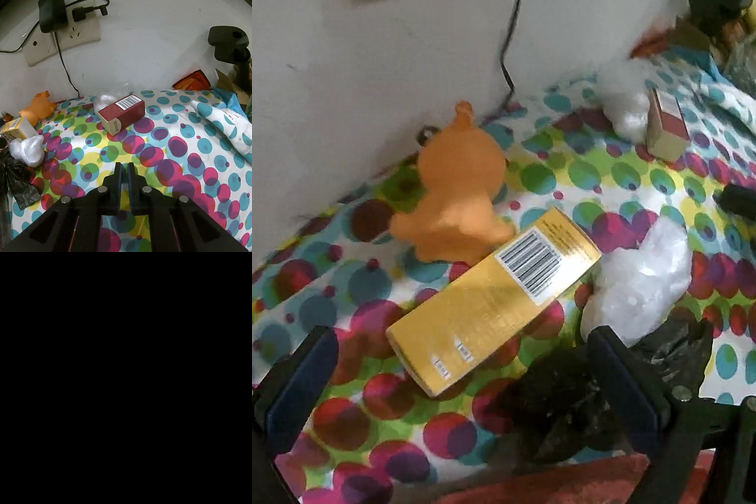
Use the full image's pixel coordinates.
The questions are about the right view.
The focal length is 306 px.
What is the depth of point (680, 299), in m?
0.155
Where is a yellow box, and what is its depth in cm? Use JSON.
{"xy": [493, 296], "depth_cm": 10.9}
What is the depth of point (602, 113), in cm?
22.2
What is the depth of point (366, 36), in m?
0.111
